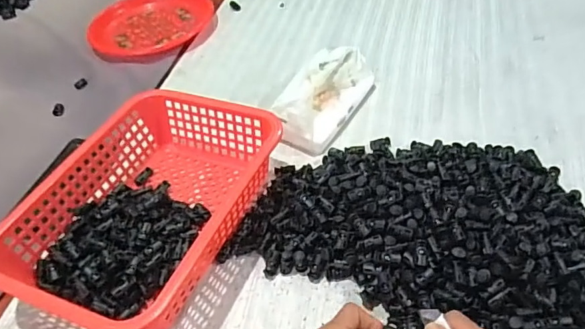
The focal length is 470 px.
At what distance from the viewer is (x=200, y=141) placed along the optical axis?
625mm

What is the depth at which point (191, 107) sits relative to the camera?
0.604 m

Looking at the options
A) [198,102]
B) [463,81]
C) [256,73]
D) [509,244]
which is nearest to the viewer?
[509,244]

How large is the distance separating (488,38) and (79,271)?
0.655 metres

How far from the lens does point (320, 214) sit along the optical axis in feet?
1.678

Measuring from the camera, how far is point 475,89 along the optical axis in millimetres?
657

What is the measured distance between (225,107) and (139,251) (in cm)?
19.5

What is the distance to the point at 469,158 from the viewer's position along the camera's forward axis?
546 millimetres

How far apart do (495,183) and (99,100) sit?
23.10 inches

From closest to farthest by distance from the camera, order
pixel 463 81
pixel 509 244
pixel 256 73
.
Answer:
1. pixel 509 244
2. pixel 463 81
3. pixel 256 73

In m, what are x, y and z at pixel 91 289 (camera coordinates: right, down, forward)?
(-0.204, 0.129, 0.486)

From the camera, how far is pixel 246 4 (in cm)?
89.4

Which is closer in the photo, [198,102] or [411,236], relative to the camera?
[411,236]

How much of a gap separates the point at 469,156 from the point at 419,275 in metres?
0.178

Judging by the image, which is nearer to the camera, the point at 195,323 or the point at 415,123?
the point at 195,323

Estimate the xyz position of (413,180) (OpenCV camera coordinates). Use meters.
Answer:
(0.135, 0.018, 0.517)

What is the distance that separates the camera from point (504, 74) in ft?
2.203

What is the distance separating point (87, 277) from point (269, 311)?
192 mm

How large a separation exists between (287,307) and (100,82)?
0.510 meters

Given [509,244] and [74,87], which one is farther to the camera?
[74,87]

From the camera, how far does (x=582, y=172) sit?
538mm

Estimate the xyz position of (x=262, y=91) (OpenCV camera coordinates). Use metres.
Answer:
(-0.044, -0.110, 0.717)

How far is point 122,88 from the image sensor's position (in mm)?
762
